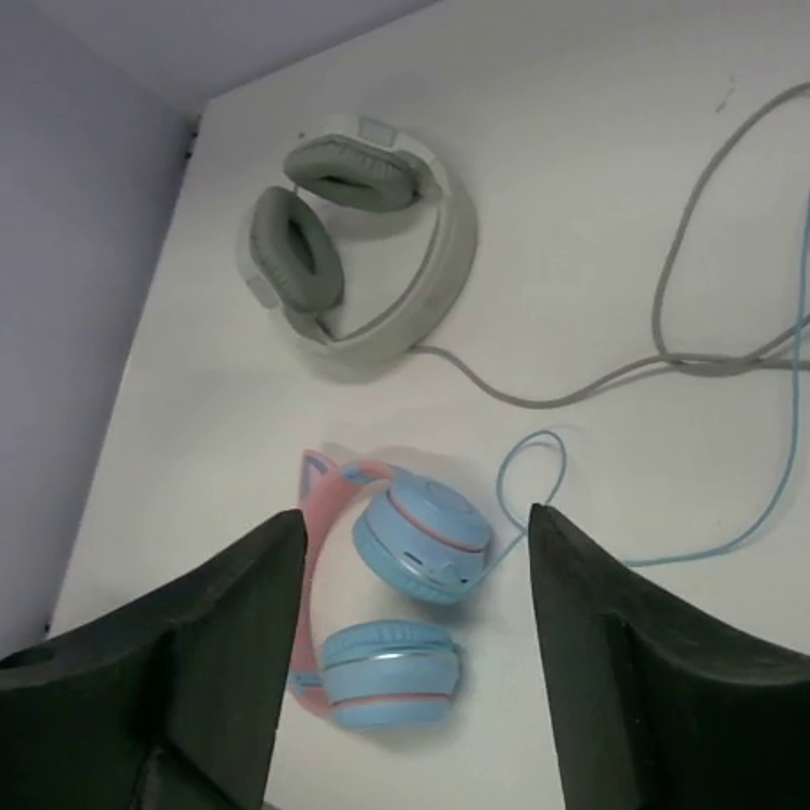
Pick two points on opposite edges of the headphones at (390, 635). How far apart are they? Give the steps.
Physical size ≈ 14.8 cm
Endpoints: (386, 726), (400, 469)
Size in pixels = √((400 - 386)² + (726 - 469)²) = 257 px
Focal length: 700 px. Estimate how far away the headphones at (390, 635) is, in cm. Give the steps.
Depth = focal length × physical size / size in pixels = 700 × 14.8 / 257 = 40.3 cm
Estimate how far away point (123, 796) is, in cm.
6.5
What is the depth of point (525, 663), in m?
0.414
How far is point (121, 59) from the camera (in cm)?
83.3
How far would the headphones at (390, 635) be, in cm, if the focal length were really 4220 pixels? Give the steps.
Depth = focal length × physical size / size in pixels = 4220 × 14.8 / 257 = 243.0 cm
